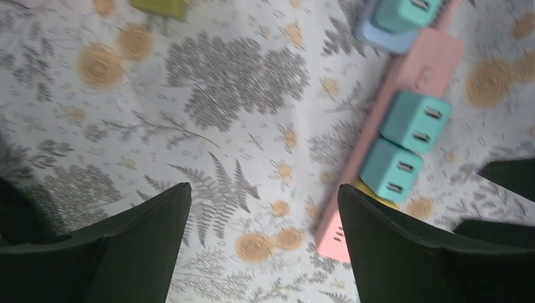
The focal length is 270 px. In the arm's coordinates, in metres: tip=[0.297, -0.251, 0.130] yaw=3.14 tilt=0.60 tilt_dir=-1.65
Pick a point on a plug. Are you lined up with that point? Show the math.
Plug: at (417, 117)
Where the gripper would land if it went straight down: (260, 138)
Offset right in the image: about 0.111 m
Offset up in the image: about 0.032 m
Image right, in the arm's axes = (cos(yaw), sin(yaw)) = (cos(3.14), sin(3.14)) = (-1.000, 0.002)
Image up, in the arm's axes = (-sin(yaw), cos(yaw)) = (-0.002, -1.000)
Move = offset right * image right + offset up * image up = 0.111 * (-1.000, 0.002) + 0.032 * (-0.002, -1.000) = (-0.111, -0.032) m
Goal = tip + move = (0.297, -0.251) + (-0.111, -0.032) = (0.186, -0.283) m
Length of the move = sqrt((-0.111)^2 + (-0.032)^2) = 0.116 m
Lined up (within 0.02 m)? 0.116 >= 0.02, so no
